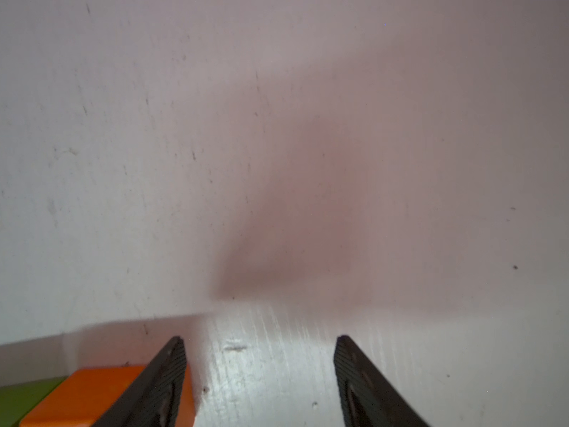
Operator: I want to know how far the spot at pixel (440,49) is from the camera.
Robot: It's roughly 11.2cm from the lens.
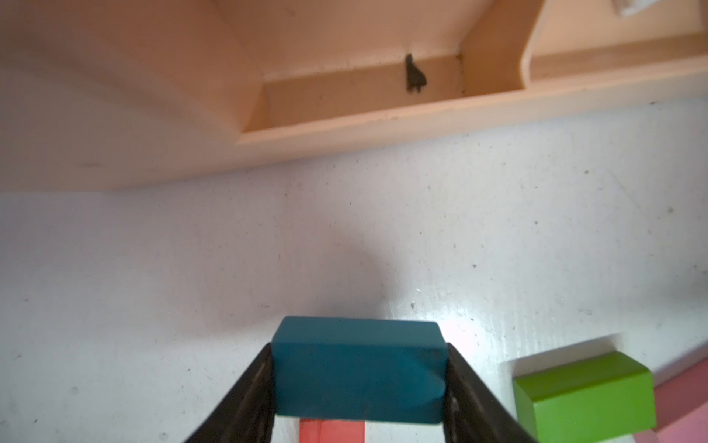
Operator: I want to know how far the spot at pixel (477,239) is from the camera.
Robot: It's roughly 11.8cm from the lens.
